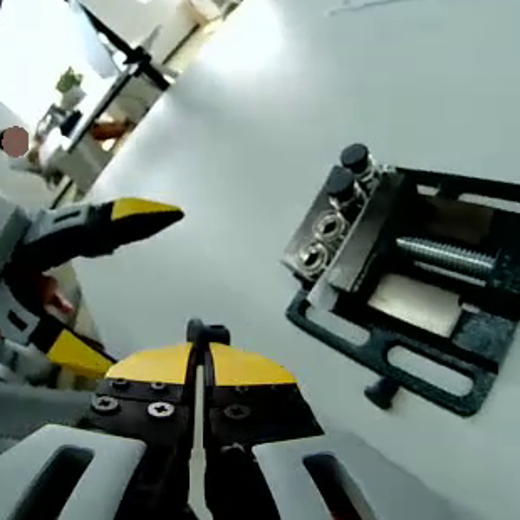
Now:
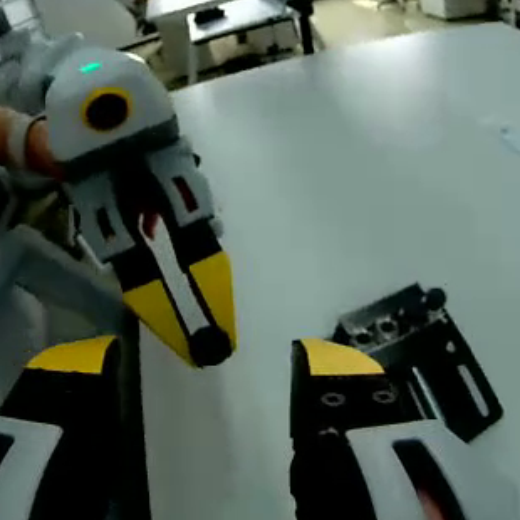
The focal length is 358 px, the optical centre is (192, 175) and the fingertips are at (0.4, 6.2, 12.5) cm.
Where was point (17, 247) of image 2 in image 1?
out of view
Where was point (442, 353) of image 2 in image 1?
[423, 200]
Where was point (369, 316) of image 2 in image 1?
[308, 230]
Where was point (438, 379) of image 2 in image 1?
[442, 226]
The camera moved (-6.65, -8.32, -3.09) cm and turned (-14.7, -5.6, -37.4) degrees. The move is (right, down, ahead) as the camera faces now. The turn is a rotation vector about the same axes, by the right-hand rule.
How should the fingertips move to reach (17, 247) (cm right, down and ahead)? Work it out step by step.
In image 1: out of view, so can't triangulate
Estimated depth: about 30.5 cm
Right of the camera: about -16.5 cm
Down from the camera: about 6.8 cm
Offset = (right, down, depth) - fingertips = (-16.5, 6.8, 30.5) - (0.4, 6.2, 12.5) = (-16.9, 0.6, 18.0) cm
Between the fingers? no
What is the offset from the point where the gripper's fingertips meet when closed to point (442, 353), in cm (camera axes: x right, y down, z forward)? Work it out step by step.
In image 1: (423, 200)
Lens distortion: too large to triangulate
Estimated depth: about 21.0 cm
Right of the camera: about 20.1 cm
Down from the camera: about 14.3 cm
Offset = (right, down, depth) - fingertips = (20.1, 14.3, 21.0) - (0.4, 6.2, 12.5) = (19.7, 8.1, 8.5) cm
Between the fingers? no
